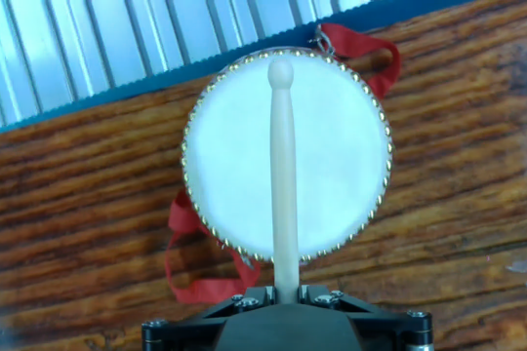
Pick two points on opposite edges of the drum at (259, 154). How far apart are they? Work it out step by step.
Real size ≈ 16.1 cm
Endpoints: (182, 154), (391, 154)
Size in the image = 391 - 182 = 209 px
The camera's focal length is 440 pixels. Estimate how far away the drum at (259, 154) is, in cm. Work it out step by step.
Distance from the camera = focal length · real size / size in the image = 440 · 16.1 / 209 = 33.9 cm
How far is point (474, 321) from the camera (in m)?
0.458
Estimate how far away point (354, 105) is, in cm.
33.6
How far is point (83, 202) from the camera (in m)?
0.457
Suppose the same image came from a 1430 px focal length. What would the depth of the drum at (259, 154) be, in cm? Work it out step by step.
Distance from the camera = focal length · real size / size in the image = 1430 · 16.1 / 209 = 110.2 cm
